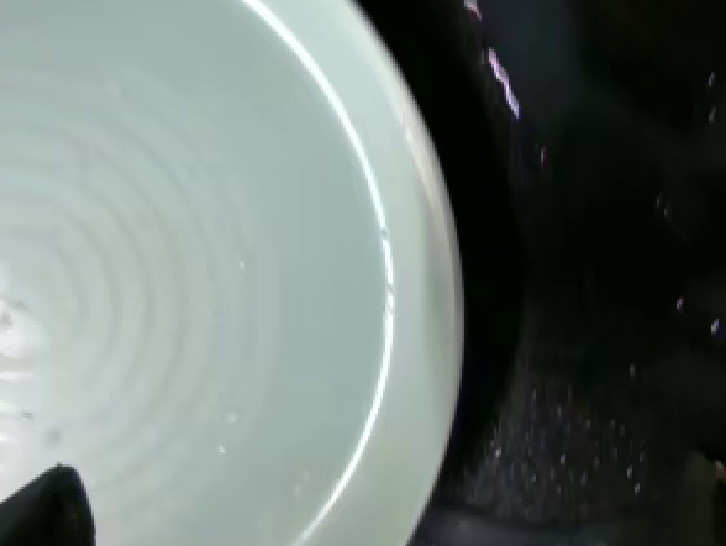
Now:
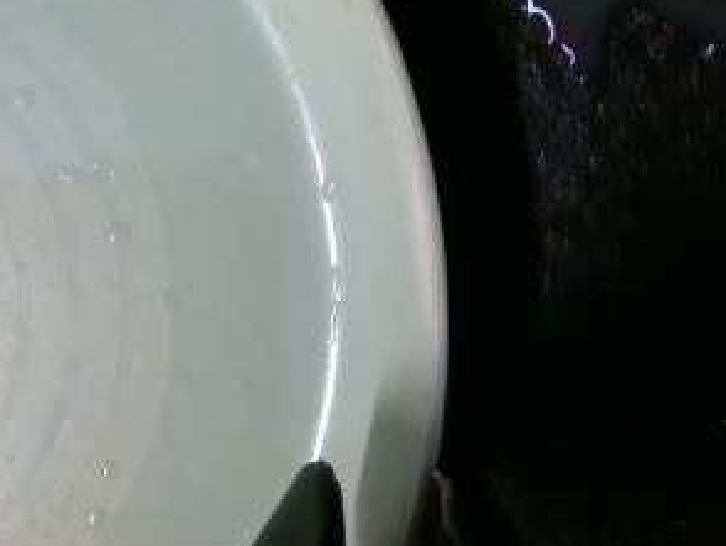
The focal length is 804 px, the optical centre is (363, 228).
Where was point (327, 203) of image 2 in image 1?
[385, 241]
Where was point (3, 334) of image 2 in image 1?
[165, 334]
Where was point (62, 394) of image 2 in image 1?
[205, 374]
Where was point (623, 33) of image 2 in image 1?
[578, 140]
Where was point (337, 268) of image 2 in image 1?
[391, 285]
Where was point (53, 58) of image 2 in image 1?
[201, 150]
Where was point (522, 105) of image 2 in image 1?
[513, 185]
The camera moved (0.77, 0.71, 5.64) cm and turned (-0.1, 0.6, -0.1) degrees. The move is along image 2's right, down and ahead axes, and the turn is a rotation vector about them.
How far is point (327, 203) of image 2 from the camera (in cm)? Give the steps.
In image 1: (385, 241)
Lens distortion: small
Corrected for the turn = (385, 241) rotated by (0.1, -0.6, 0.1) degrees = (377, 240)
Shift in x = 377 - 327 = 50 px
Pixels from centre = 377 - 363 = 14 px
Depth = (focal length × move right - pixels from centre × move ahead) / shift = (804 × 0.77 - 14 × 5.64) / 50 = (619.08 - 78.96) / 50 = 540.12 / 50 = 10.8 cm
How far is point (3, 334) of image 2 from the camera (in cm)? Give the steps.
In image 1: (165, 334)
Lens distortion: small
Corrected for the turn = (165, 334) rotated by (0.1, -0.6, 0.1) degrees = (156, 332)
Shift in x = 156 - 3 = 153 px
Pixels from centre = 156 - 363 = -207 px
Depth = (focal length × move right - pixels from centre × move ahead) / shift = (804 × 0.77 - (-207) × 5.64) / 153 = (619.08 - (-1167.48)) / 153 = 1786.56 / 153 = 11.7 cm
